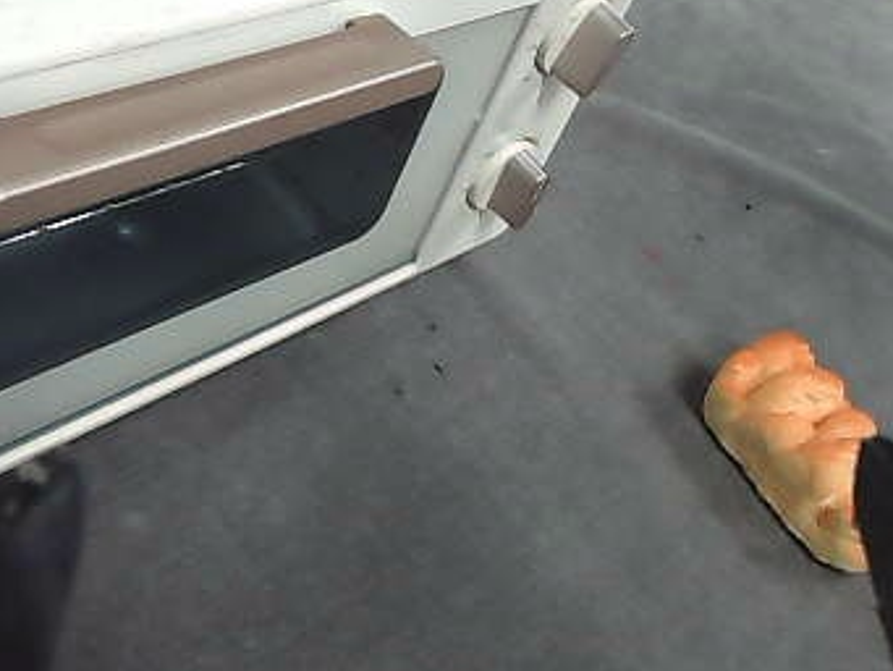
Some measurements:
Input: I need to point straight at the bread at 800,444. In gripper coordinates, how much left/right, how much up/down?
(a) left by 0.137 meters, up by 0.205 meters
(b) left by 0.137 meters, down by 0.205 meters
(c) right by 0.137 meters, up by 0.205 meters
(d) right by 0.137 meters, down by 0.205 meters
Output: d
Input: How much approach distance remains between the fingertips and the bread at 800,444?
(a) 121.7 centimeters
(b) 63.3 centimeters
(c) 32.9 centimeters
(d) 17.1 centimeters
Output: c
